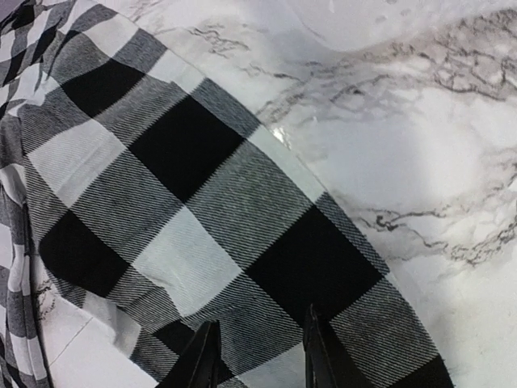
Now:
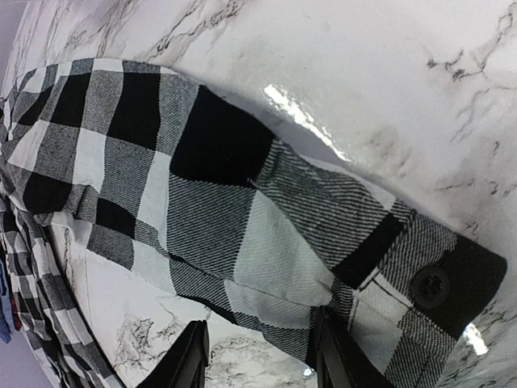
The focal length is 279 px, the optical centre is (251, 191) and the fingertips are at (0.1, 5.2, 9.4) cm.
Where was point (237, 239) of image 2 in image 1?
out of view
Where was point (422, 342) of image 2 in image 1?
out of view
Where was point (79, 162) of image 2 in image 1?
[159, 250]
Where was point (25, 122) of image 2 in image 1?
[74, 96]
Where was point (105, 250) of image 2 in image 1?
[154, 370]
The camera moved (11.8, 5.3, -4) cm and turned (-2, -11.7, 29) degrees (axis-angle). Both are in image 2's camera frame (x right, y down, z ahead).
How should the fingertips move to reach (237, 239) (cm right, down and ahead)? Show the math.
Same point in image 1: out of view, so can't triangulate
Depth by eye ≈ 10.0 cm
Right of the camera = (x − centre x) × depth / focal length = (237 − 251) × 10.0 / 279 = -0.5 cm
Down from the camera = (y − centre y) × depth / focal length = (239 − 191) × 10.0 / 279 = 1.7 cm
Offset = (right, down, depth) − fingertips = (-0.5, 1.7, 10.0) − (0.1, 5.2, 9.4) = (-0.6, -3.5, 0.6) cm
Is that point where the fingertips would close? no
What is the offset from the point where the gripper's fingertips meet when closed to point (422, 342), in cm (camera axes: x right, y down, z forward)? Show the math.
Same point in image 1: out of view, so can't triangulate
Depth by eye ≈ 7.8 cm
Right of the camera ≈ 6.2 cm
Down from the camera ≈ 5.5 cm
Offset = (right, down, depth) − fingertips = (6.2, 5.5, 7.8) − (0.1, 5.2, 9.4) = (6.1, 0.3, -1.6) cm
Is that point where the fingertips would close? no
